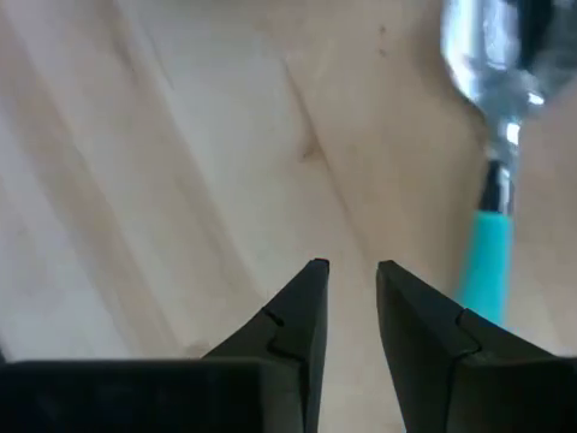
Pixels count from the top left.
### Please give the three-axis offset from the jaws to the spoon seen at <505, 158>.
0.044 m to the right; 0.031 m up; 0.019 m forward

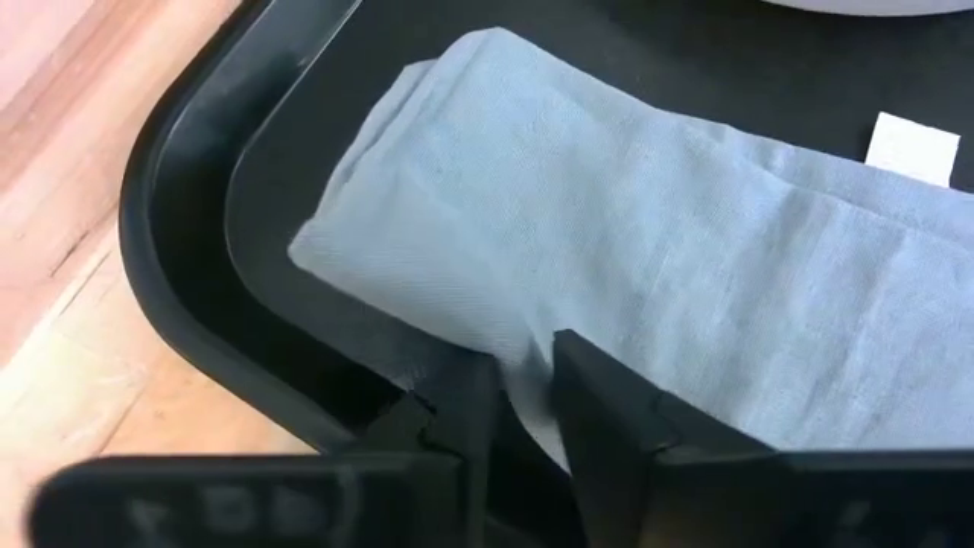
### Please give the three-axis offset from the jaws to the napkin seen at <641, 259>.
0.035 m to the right; 0.009 m up; 0.040 m forward

